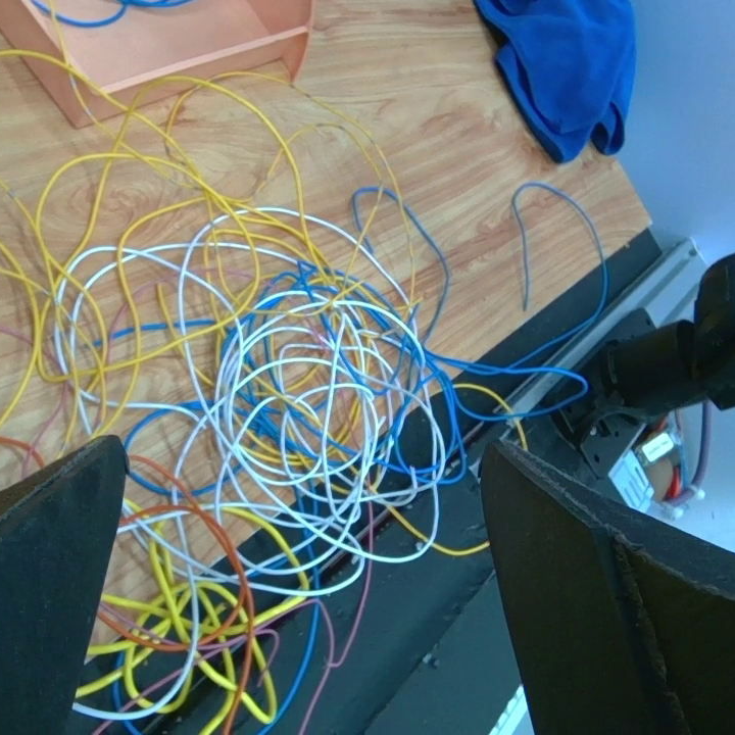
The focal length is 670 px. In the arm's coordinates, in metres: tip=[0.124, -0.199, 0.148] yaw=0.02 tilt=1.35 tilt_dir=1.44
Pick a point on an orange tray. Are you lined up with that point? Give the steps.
Orange tray: at (139, 39)
Spot straight below the gripper: (96, 547)
Error right in the picture ≈ -0.019 m (as if seen from straight overhead; perspective puts the point's pixel right of the landing spot)
Error up in the picture ≈ 0.262 m
Picture right, in the arm's axes = (cos(yaw), sin(yaw)) = (cos(0.02), sin(0.02)) = (1.000, 0.020)
Picture up, in the arm's axes = (-sin(yaw), cos(yaw)) = (-0.020, 1.000)
Move = error right × picture right + error up × picture up = -0.019 × (1.000, 0.020) + 0.262 × (-0.020, 1.000) = (-0.024, 0.262) m
Goal = tip + move = (0.124, -0.199) + (-0.024, 0.262) = (0.100, 0.063) m
Distance to move = √((-0.024)² + 0.262²) = 0.263 m
Lined up (within 0.02 m)? 0.263 ≥ 0.02, so no
